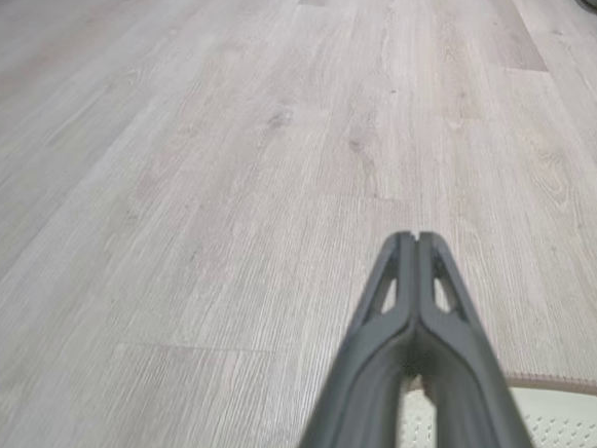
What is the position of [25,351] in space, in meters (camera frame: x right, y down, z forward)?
(-0.305, 0.145, 0.673)

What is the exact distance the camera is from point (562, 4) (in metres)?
1.632

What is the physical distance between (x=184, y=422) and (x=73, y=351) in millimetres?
170

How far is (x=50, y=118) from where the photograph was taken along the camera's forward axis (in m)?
1.055

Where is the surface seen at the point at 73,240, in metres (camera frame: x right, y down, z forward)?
(-0.308, 0.021, 0.805)

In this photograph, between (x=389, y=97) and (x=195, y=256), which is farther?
(x=389, y=97)

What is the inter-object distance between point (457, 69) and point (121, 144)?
784mm

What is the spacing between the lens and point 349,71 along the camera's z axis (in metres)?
1.203

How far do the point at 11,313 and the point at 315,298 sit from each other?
1.200 feet

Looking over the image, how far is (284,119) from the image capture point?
1.036 metres

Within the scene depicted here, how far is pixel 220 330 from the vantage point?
67.2 centimetres

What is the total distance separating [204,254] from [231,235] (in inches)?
1.91

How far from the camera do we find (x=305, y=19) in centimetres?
144.4

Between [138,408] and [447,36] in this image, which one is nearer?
[138,408]

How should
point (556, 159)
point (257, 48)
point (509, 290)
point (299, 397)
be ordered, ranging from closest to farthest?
point (299, 397), point (509, 290), point (556, 159), point (257, 48)

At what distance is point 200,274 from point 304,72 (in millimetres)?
633

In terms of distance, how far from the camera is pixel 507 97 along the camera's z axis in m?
1.112

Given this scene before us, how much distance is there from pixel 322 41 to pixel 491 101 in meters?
0.490

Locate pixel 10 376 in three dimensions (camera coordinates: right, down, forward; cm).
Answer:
(-30.9, 16.6, 64.9)

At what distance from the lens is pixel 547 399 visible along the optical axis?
16.56 inches

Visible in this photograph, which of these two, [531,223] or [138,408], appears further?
[531,223]

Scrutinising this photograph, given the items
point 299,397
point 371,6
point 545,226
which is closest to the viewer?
point 299,397

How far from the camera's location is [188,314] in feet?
2.275
